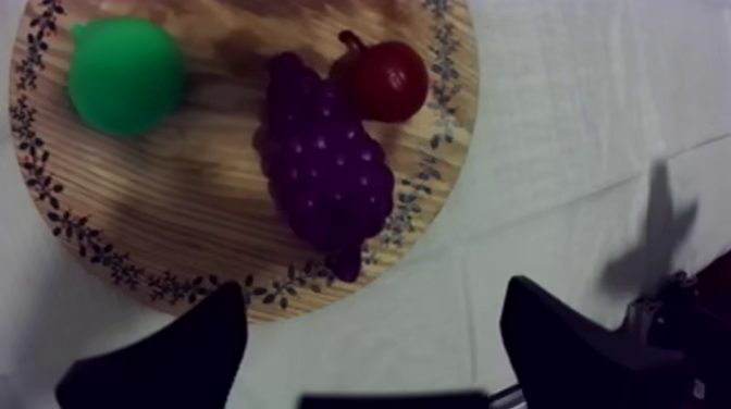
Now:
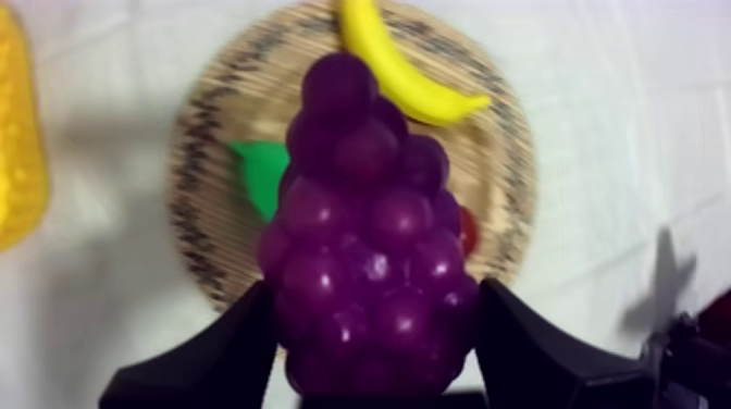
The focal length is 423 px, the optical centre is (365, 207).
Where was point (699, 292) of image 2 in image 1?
[700, 248]
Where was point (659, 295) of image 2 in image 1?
[650, 247]
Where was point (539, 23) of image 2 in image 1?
out of view
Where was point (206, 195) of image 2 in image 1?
[46, 94]
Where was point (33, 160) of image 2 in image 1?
out of view
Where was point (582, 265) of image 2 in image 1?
[549, 197]
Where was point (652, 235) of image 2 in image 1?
[644, 168]
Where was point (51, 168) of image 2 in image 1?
out of view
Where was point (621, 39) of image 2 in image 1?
out of view
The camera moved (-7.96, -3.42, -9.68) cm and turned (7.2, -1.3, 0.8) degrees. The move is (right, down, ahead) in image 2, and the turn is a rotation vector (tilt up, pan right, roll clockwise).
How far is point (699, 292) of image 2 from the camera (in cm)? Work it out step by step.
Same point in image 1: (700, 248)
Lens distortion: too large to triangulate
Depth ≈ 48.3 cm
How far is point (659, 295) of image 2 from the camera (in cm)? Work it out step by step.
Same point in image 1: (650, 247)
Lens distortion: too large to triangulate
Depth ≈ 45.5 cm
